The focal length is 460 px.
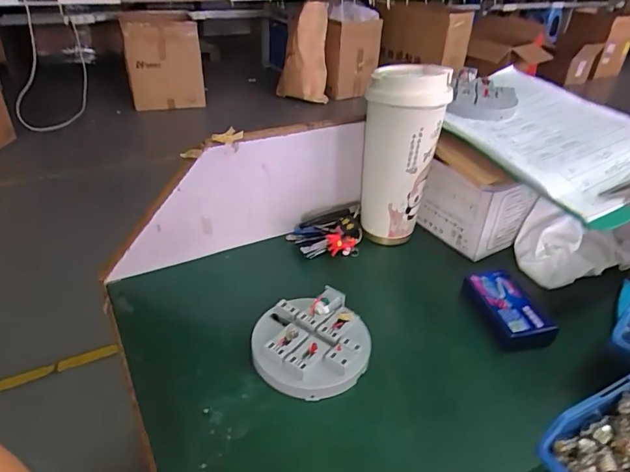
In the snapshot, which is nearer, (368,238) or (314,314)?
(314,314)

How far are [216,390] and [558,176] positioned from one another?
0.376m

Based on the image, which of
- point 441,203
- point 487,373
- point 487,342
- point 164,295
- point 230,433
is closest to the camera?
point 230,433

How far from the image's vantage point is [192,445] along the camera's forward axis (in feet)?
1.111

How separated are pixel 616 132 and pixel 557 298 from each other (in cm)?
20.2

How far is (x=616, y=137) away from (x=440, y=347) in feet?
1.017

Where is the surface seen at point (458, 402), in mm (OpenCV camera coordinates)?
(115, 134, 366)

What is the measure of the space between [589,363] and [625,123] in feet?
1.009

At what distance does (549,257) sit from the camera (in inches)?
19.83

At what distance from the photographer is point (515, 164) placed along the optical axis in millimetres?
468

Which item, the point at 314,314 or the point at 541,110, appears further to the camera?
the point at 541,110

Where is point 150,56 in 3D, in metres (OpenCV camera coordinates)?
(-0.926, -1.011, 2.569)

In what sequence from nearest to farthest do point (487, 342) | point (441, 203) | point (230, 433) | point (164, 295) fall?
point (230, 433), point (487, 342), point (164, 295), point (441, 203)

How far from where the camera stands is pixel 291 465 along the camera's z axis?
1.079 ft

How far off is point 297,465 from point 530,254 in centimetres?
35.1

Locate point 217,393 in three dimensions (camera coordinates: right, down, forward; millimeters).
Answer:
(-80, 129, 371)

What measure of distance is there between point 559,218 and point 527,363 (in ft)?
0.608

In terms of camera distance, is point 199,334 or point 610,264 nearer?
point 199,334

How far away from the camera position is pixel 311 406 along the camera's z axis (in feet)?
1.210

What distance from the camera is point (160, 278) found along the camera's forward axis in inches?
19.58

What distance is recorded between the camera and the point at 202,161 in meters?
0.460

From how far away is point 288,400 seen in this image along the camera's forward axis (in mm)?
373

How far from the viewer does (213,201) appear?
0.491 metres
